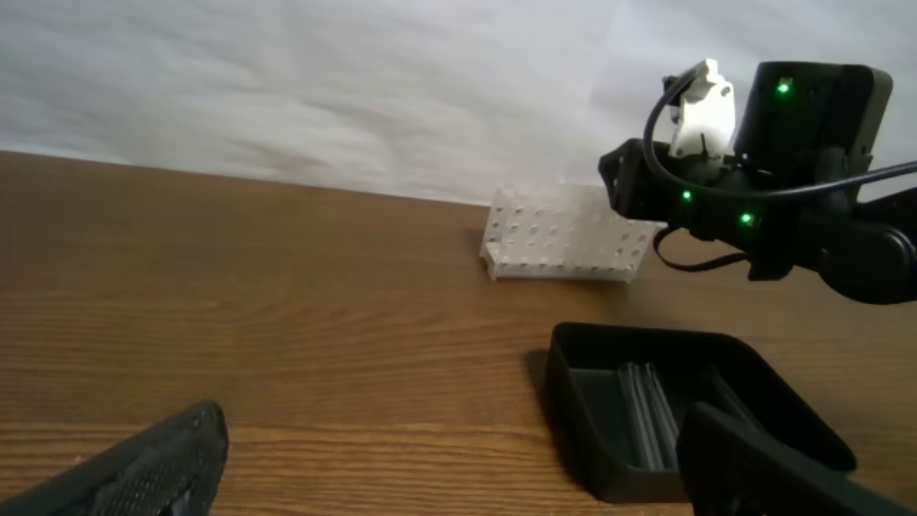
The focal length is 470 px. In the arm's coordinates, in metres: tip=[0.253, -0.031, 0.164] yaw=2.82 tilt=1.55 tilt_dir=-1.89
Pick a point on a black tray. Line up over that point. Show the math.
Black tray: at (591, 346)
Going straight down, the gripper lands: below the picture
Error right in the picture ≈ 0.128 m
Error up in the picture ≈ 0.241 m
Picture right, in the arm's axes = (cos(yaw), sin(yaw)) = (cos(2.82), sin(2.82)) = (-0.949, 0.316)
Picture up, in the arm's axes = (-sin(yaw), cos(yaw)) = (-0.316, -0.949)
Move = error right × picture right + error up × picture up = 0.128 × (-0.949, 0.316) + 0.241 × (-0.316, -0.949) = (-0.198, -0.188) m
Goal = tip + move = (0.253, -0.031) + (-0.198, -0.188) = (0.055, -0.219) m
Distance to move = √((-0.198)² + (-0.188)²) = 0.273 m
Lined up to begin with (within 0.02 m)? 0.273 ≥ 0.02, so no
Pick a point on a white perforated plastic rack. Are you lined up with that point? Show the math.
White perforated plastic rack: at (559, 235)
Going straight down, the gripper lands: below the picture
Error right in the picture ≈ 0.114 m
Error up in the picture ≈ 0.388 m
Picture right, in the arm's axes = (cos(yaw), sin(yaw)) = (cos(2.82), sin(2.82)) = (-0.949, 0.316)
Picture up, in the arm's axes = (-sin(yaw), cos(yaw)) = (-0.316, -0.949)
Move = error right × picture right + error up × picture up = 0.114 × (-0.949, 0.316) + 0.388 × (-0.316, -0.949) = (-0.231, -0.332) m
Goal = tip + move = (0.253, -0.031) + (-0.231, -0.332) = (0.022, -0.363) m
Distance to move = √((-0.231)² + (-0.332)²) = 0.404 m
Lined up (within 0.02 m)? 0.404 ≥ 0.02, so no
